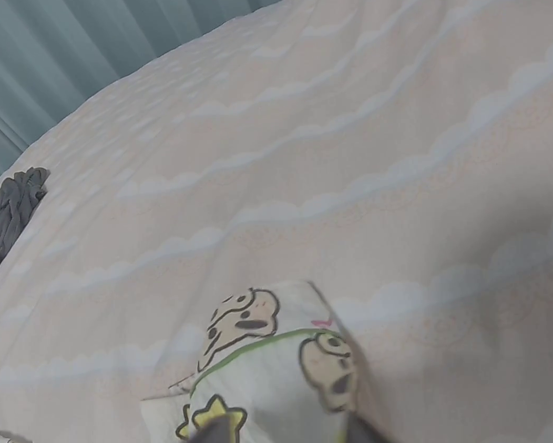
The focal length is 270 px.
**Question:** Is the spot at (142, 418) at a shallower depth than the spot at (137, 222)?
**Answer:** yes

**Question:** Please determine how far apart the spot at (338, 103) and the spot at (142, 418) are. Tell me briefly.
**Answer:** 262 mm

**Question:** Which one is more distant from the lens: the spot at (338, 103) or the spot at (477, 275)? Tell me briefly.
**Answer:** The spot at (338, 103) is the more distant one.

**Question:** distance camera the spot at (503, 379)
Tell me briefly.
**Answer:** The camera is 72 mm from the spot at (503, 379).

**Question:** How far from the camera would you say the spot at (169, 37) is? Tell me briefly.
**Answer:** The camera is 991 mm from the spot at (169, 37).

